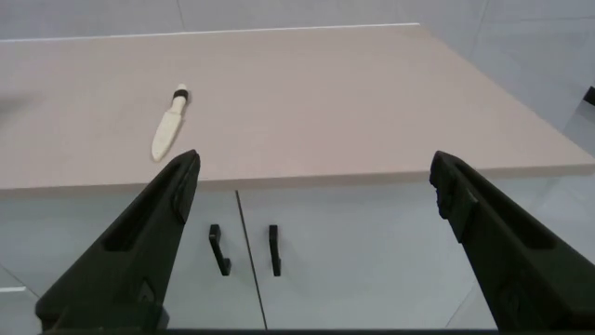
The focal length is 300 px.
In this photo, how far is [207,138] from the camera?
0.40 metres

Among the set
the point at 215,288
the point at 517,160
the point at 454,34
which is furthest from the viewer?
the point at 454,34

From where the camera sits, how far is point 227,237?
0.45 m

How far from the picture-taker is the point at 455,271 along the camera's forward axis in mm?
514

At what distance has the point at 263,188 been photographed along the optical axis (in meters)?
0.35

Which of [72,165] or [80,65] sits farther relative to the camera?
[80,65]

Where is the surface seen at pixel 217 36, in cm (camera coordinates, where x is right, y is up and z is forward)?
(-18.0, 30.0, 68.8)

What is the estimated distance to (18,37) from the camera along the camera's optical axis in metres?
0.78

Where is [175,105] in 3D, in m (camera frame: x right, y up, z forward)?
(-0.177, 0.091, 0.443)

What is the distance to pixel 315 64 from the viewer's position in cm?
56.0

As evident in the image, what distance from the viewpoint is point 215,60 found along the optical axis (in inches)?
22.89

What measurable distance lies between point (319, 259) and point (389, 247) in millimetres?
112

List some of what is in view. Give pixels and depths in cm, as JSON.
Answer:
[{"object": "door handles", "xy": [217, 251], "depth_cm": 42.2}]

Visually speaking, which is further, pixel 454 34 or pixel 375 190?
pixel 454 34

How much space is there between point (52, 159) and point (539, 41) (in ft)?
3.89

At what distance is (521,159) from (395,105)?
0.17 m

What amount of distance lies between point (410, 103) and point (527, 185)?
18.7 centimetres

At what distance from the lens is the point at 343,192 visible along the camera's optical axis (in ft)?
1.25
